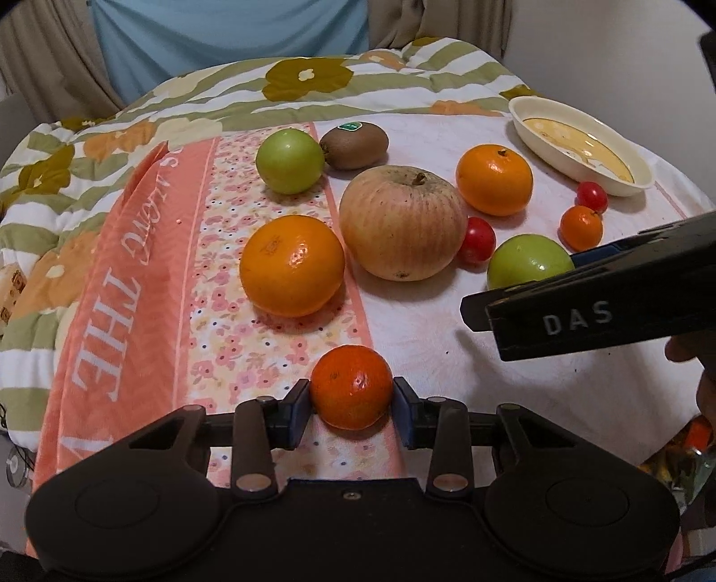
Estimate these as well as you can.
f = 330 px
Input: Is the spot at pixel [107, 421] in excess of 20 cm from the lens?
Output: no
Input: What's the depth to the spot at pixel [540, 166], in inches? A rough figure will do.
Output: 11 in
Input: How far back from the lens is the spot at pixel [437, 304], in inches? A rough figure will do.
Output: 8 in
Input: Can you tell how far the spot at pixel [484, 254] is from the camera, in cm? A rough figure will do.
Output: 20 cm
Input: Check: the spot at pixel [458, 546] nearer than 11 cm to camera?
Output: yes
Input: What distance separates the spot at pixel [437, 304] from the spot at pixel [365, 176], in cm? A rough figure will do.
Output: 8 cm
